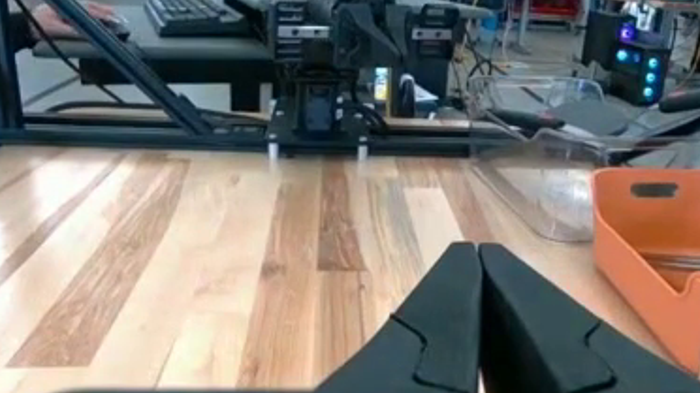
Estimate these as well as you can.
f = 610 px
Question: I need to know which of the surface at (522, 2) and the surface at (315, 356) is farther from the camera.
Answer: surface at (522, 2)

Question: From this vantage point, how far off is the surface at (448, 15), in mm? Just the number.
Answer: 581

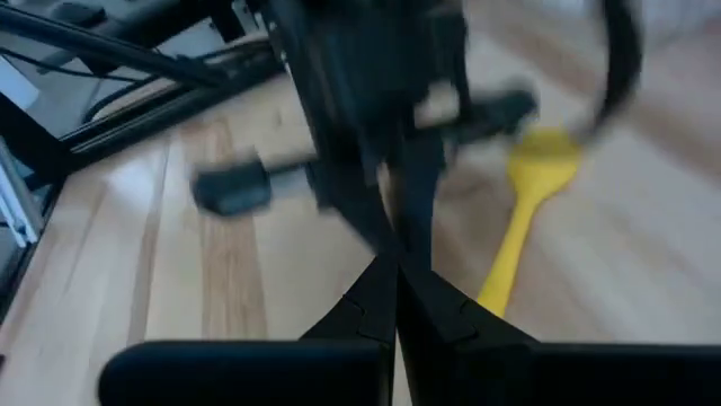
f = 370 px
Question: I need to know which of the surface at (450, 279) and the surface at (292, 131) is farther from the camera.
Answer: surface at (292, 131)

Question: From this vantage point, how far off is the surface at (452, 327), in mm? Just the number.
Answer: 63

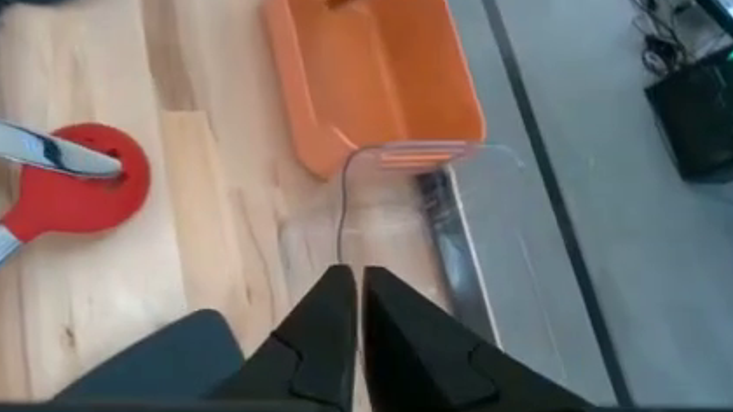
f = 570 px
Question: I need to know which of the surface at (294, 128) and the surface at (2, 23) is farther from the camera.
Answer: surface at (294, 128)

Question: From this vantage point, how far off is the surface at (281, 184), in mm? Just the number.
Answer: 435

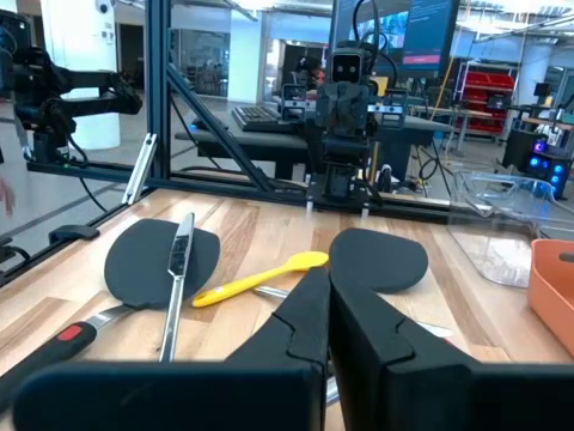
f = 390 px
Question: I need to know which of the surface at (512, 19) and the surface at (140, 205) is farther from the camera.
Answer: surface at (512, 19)

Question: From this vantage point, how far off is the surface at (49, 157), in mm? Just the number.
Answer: 800

